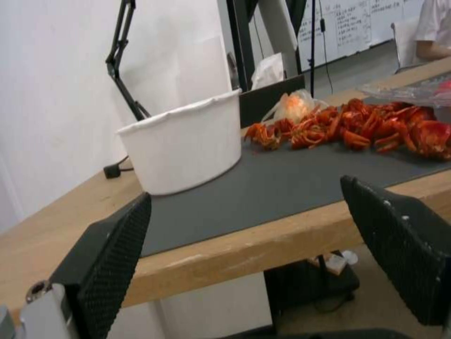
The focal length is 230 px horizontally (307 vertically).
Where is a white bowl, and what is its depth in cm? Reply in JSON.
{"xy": [179, 149], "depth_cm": 33.3}
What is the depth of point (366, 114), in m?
0.317
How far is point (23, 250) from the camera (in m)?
0.357
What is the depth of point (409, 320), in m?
0.946
